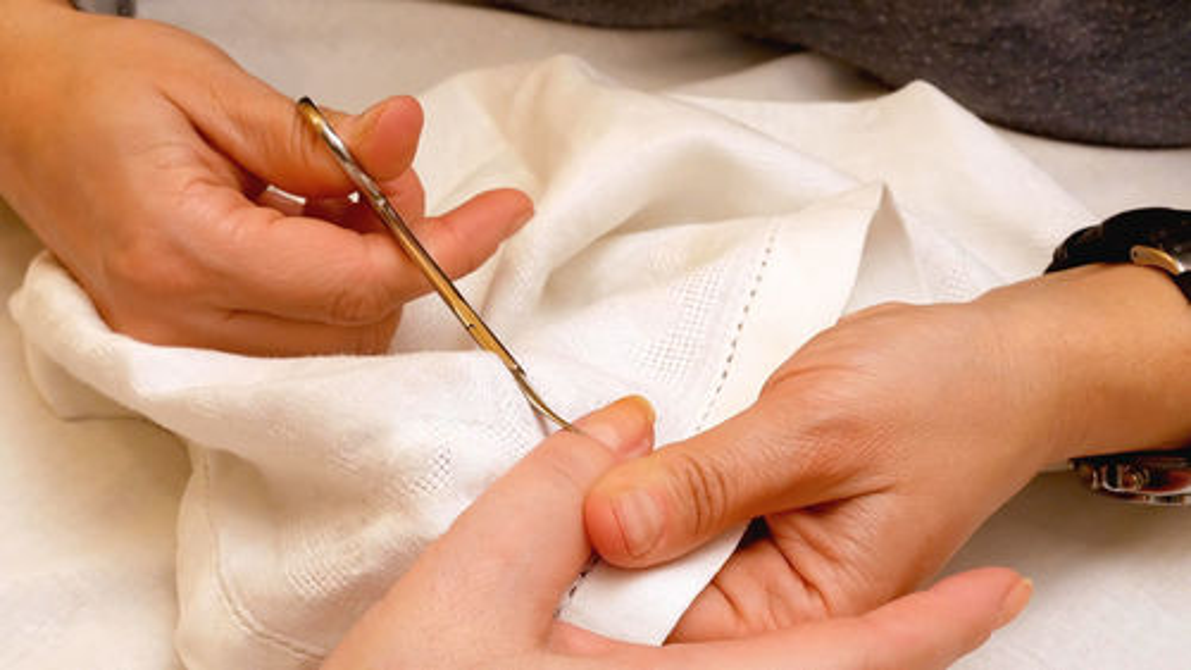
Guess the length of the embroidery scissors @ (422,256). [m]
0.095 m.

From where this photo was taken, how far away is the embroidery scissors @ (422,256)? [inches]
15.0 in.

